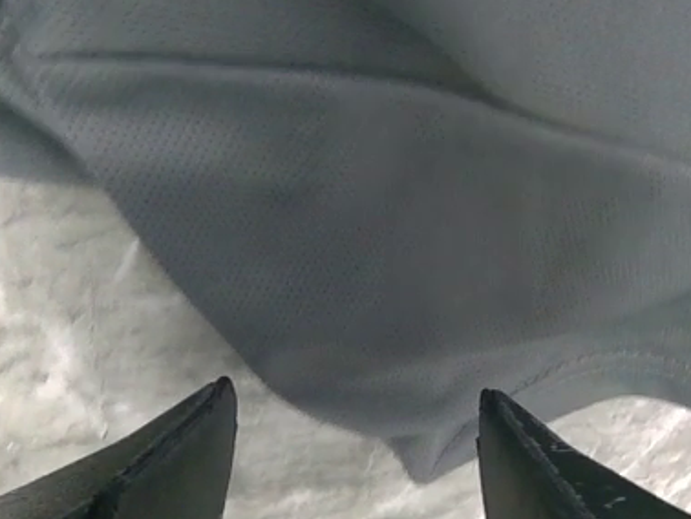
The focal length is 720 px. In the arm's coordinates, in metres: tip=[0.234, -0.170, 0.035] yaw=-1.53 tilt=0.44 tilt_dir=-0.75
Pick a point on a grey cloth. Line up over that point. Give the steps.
Grey cloth: pixel (441, 169)
Going straight down, the gripper lands at: (344, 381)
Gap right in the image: about 0.016 m
Gap up in the image: about 0.049 m
Image right, in the arm's axes = (cos(yaw), sin(yaw)) = (cos(-1.53), sin(-1.53)) = (0.041, -0.999)
Image up, in the arm's axes = (-sin(yaw), cos(yaw)) = (0.999, 0.041)
Move = gap right * image right + gap up * image up = 0.016 * (0.041, -0.999) + 0.049 * (0.999, 0.041) = (0.050, -0.014) m
Goal = tip + move = (0.234, -0.170) + (0.050, -0.014) = (0.284, -0.184) m
Distance to move = sqrt(0.050^2 + (-0.014)^2) = 0.052 m
Already lined up (within 0.02 m)? 0.052 >= 0.02, so no
